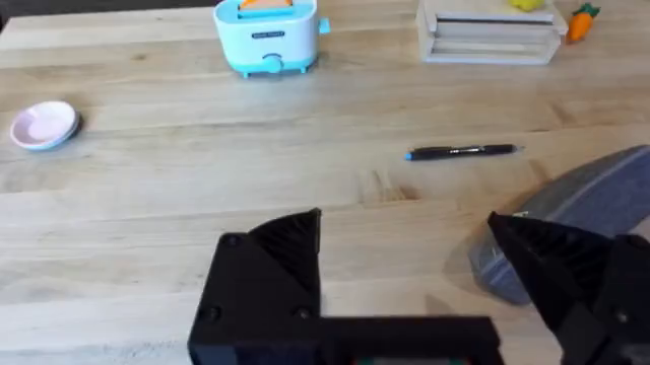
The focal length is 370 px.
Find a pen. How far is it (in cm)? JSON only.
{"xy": [464, 152], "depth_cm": 45.4}
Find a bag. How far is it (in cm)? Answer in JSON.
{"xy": [588, 207], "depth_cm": 32.6}
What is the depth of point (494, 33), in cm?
53.1
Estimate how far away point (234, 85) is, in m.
0.53
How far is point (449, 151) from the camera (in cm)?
45.2
